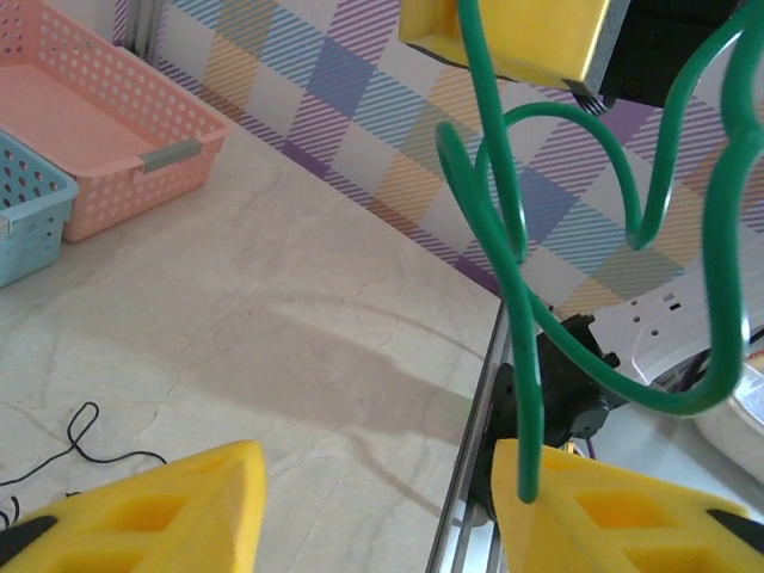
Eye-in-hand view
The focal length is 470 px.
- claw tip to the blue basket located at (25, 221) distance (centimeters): 34.9
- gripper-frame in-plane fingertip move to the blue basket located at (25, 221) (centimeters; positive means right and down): [-24.6, 2.8]
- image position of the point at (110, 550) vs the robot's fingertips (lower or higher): lower
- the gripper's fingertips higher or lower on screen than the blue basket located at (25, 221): lower
